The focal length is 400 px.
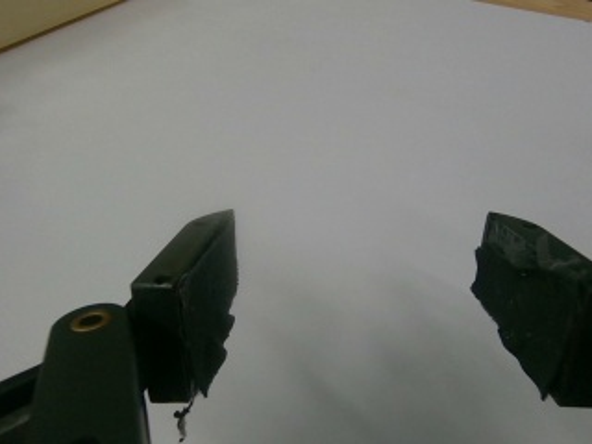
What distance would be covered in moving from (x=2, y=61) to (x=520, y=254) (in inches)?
17.41

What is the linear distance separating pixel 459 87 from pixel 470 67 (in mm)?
29

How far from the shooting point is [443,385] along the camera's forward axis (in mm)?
148

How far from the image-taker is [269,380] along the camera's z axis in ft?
0.518

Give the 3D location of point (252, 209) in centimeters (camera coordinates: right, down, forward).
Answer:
(-2.3, -0.6, 21.8)

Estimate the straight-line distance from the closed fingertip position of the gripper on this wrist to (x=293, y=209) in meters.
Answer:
0.106

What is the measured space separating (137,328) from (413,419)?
113mm

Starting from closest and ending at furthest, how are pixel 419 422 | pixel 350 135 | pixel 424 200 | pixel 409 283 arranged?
pixel 419 422 < pixel 409 283 < pixel 424 200 < pixel 350 135

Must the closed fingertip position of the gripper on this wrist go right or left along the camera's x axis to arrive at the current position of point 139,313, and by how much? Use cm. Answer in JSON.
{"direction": "left", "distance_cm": 4.2}

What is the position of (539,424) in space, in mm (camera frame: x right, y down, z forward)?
(86, 71, 136)

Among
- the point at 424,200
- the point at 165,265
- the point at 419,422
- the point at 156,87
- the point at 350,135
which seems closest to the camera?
the point at 165,265

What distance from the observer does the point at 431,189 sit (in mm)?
214

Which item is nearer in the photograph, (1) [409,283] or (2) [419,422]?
(2) [419,422]

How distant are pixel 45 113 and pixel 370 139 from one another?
0.238 m

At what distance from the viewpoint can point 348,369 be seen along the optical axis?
15.7cm

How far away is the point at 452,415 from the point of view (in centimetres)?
14.2

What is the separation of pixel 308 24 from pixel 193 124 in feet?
0.531

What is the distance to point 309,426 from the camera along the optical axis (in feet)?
0.476

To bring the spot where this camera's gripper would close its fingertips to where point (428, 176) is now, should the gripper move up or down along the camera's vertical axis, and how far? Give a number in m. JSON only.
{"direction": "up", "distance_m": 0.032}

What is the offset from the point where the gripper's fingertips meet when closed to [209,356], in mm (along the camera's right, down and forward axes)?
(-32, 20, -31)

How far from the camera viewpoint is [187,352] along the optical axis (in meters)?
0.072

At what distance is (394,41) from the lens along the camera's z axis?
32.5cm

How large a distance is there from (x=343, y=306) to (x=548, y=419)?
0.085 meters

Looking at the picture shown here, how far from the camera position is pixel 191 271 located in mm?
74

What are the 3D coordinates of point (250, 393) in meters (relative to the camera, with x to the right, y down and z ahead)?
(-0.017, 0.066, 0.155)

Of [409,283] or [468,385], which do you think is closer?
[468,385]

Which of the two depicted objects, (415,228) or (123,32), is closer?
(415,228)
